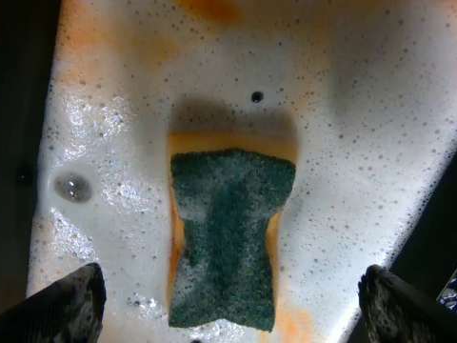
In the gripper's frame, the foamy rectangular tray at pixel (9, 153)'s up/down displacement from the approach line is 0.7 inches up.
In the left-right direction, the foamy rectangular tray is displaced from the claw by 4.0 inches to the left.
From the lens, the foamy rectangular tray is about 5.6 inches away.
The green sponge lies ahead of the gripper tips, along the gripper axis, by 1.5 inches.
